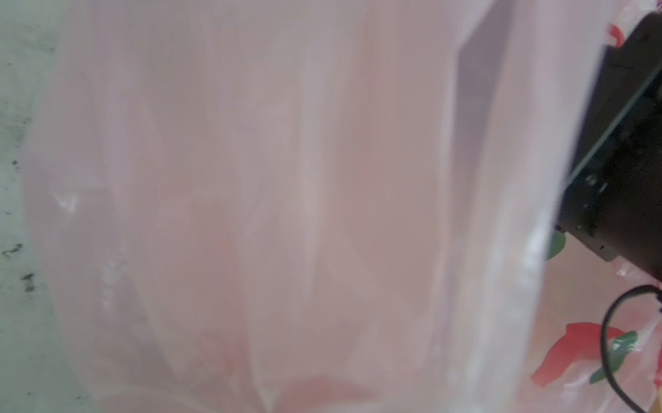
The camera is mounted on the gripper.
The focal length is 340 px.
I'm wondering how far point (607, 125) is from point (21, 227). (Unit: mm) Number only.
192

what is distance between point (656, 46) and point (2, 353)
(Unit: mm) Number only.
220

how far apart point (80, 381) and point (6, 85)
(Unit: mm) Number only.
100

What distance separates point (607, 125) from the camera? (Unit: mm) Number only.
96

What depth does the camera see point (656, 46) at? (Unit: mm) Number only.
92

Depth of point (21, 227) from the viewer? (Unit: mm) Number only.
123

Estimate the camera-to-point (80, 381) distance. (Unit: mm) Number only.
123

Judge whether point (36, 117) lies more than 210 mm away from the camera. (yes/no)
no

